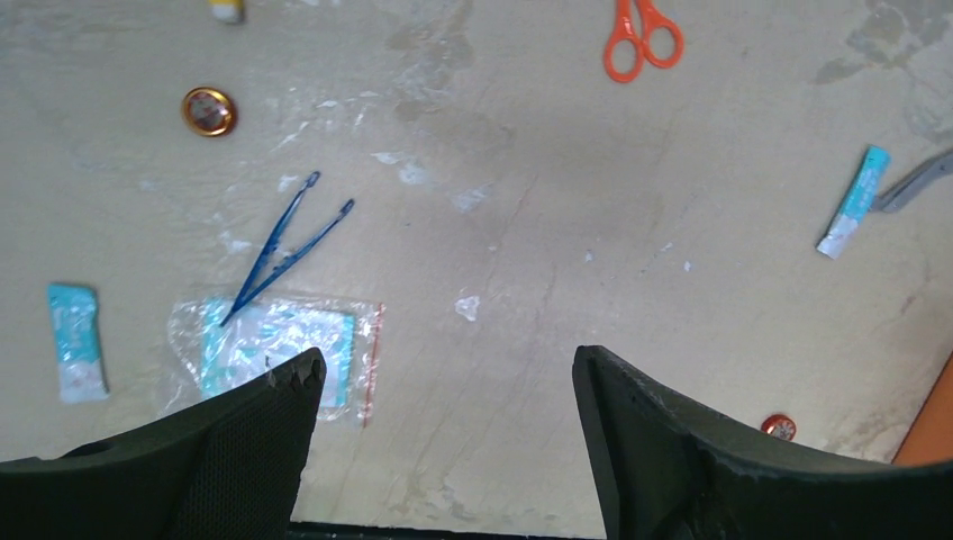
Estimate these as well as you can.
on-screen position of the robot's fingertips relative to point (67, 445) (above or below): above
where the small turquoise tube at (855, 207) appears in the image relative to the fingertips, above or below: above
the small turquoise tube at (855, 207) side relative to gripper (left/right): right
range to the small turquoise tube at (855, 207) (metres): 0.33
